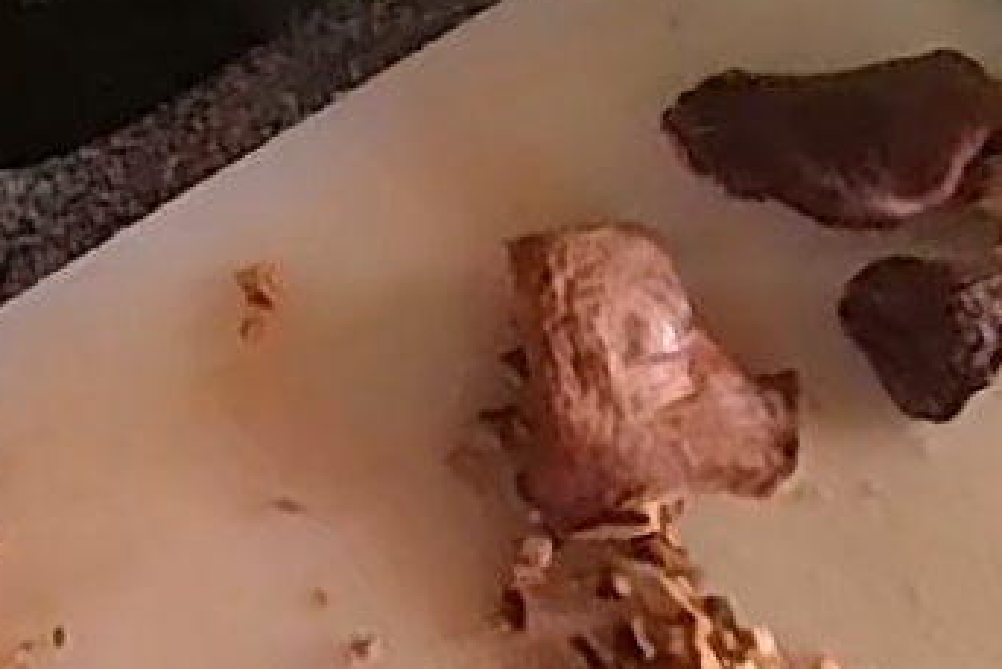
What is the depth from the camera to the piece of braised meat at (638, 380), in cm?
45.1
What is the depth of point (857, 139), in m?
0.47
